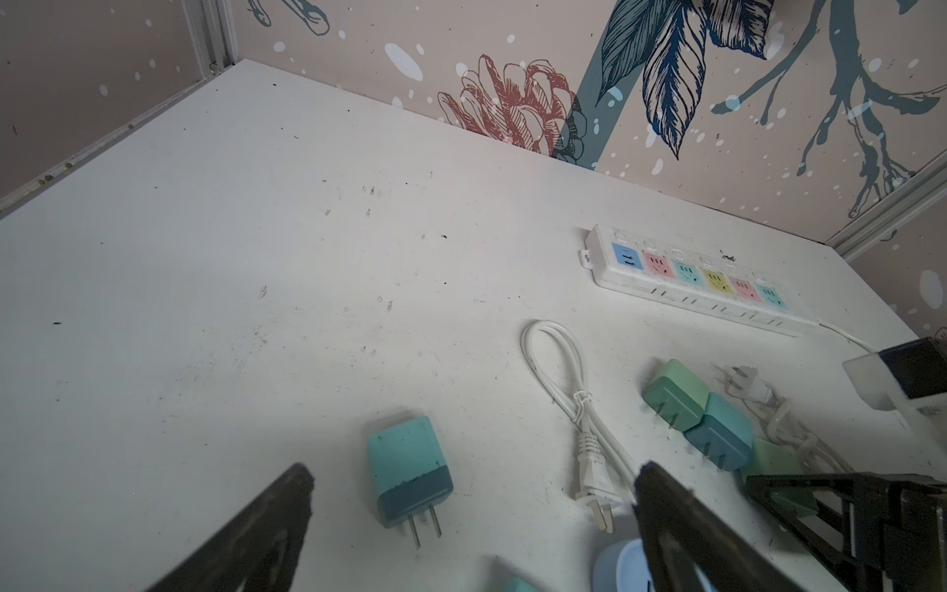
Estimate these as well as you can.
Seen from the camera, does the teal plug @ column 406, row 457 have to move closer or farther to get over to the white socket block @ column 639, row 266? farther
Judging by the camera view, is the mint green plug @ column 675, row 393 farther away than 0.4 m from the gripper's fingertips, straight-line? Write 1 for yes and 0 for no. 0
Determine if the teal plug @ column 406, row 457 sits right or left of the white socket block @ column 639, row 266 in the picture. left
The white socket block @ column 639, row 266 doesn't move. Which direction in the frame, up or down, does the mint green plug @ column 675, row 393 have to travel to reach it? up
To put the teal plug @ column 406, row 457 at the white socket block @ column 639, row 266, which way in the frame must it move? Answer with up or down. up
